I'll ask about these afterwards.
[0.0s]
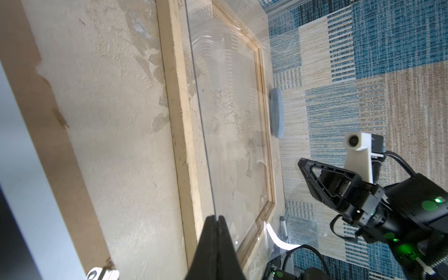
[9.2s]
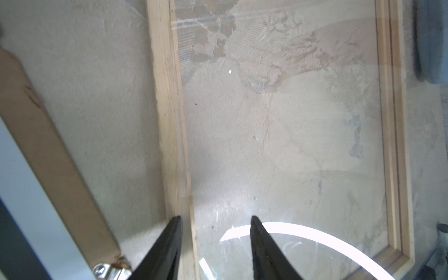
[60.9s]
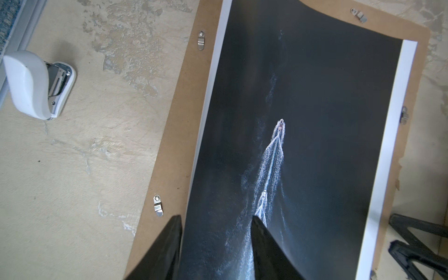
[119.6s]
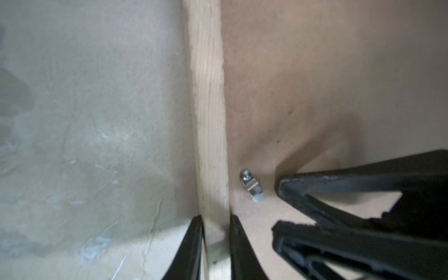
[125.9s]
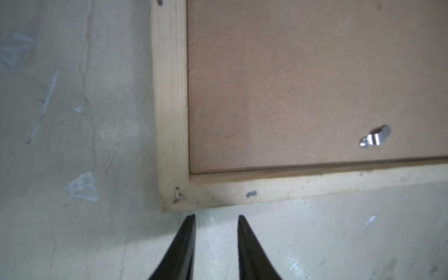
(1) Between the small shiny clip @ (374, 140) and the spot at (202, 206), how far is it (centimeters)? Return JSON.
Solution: {"answer_cm": 13.7}
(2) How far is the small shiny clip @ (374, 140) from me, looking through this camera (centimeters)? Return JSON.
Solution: {"answer_cm": 12.0}
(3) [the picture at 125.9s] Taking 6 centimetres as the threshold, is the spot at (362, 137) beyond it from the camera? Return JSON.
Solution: {"answer": true}
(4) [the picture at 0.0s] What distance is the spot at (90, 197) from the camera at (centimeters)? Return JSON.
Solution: {"answer_cm": 11.6}
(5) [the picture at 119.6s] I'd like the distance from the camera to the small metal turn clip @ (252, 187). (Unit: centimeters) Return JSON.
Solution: {"answer_cm": 10.4}
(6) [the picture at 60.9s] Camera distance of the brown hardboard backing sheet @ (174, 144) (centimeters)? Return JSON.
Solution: {"answer_cm": 19.0}
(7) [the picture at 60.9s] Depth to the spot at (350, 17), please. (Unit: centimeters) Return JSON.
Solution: {"answer_cm": 20.5}
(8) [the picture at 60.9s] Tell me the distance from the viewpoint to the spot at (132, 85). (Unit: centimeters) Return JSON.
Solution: {"answer_cm": 19.0}
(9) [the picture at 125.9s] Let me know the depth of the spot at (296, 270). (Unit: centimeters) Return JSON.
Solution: {"answer_cm": 13.5}
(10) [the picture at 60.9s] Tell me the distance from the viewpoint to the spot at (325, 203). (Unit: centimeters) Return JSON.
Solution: {"answer_cm": 19.6}
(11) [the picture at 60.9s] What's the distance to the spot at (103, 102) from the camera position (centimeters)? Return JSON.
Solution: {"answer_cm": 18.7}
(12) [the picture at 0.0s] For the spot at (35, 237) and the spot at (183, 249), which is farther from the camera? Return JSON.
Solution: {"answer": "spot at (183, 249)"}
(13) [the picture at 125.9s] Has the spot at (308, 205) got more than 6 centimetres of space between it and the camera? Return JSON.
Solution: {"answer": true}
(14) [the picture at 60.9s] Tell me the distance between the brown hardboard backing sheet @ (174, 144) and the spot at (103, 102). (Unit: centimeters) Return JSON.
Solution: {"answer_cm": 9.7}
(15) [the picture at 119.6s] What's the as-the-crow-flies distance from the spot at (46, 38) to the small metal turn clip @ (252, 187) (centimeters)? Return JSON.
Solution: {"answer_cm": 12.7}
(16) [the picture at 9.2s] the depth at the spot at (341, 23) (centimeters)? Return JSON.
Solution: {"answer_cm": 19.8}
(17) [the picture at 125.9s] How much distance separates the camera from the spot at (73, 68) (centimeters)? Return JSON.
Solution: {"answer_cm": 7.9}
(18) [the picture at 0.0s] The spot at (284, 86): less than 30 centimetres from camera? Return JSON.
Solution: {"answer": false}
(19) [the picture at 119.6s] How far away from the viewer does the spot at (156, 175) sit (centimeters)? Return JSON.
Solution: {"answer_cm": 9.1}
